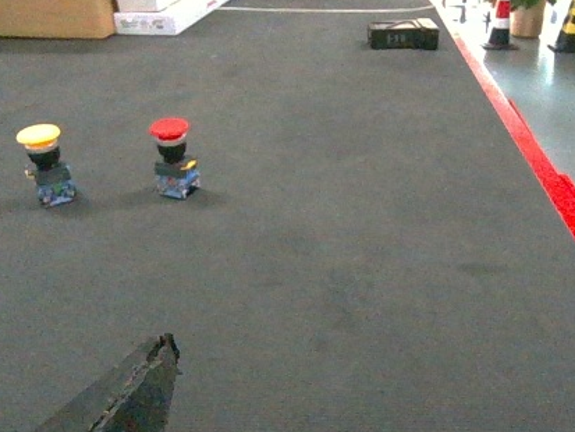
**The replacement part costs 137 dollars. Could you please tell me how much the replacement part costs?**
The replacement part costs 137 dollars.

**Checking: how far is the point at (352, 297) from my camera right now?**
It's roughly 45.4 centimeters from the lens.

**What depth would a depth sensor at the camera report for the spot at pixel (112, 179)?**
The camera is 66.1 centimeters from the spot at pixel (112, 179).

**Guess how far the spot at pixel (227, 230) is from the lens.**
Approximately 55.5 centimeters.

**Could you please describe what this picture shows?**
Two small objects with round tops, one yellow and one red, stand on a dark grey surface, with a dark gripper tip at the lower left and boxes, a dark case and cones in the background.

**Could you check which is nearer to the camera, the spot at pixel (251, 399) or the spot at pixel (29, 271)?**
The spot at pixel (251, 399) is closer to the camera.

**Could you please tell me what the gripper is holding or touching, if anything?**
Nothing that can be seen.

